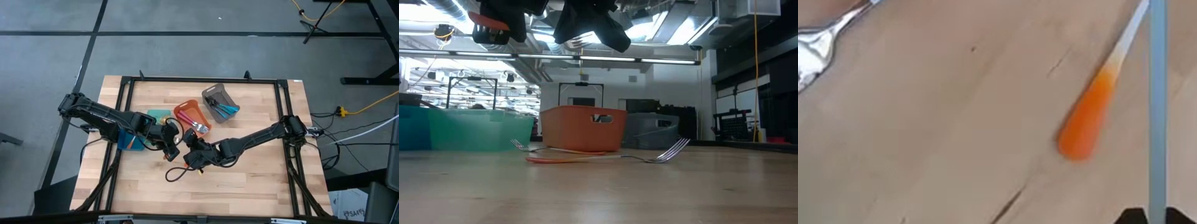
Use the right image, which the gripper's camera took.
please estimate depth for the point at [953, 164]
In m, please.
Answer: The camera is separated from the point at [953, 164] by 0.254 meters.
Distance of the orange-handled metal fork at pixel [804, 53] relative to the point at [943, 148] (m)?
Answer: A string stretched from the point at [943, 148] to the orange-handled metal fork at pixel [804, 53] would measure 0.071 meters.
Tell me how far into the scene the orange-handled metal fork at pixel [804, 53] sits, measured from the camera. In m, please.
Answer: The picture puts the orange-handled metal fork at pixel [804, 53] at a depth of 0.237 meters.
How far away from the viewer does the point at [947, 178] sit (m)?
Answer: The point at [947, 178] appears at a camera distance of 0.254 meters.
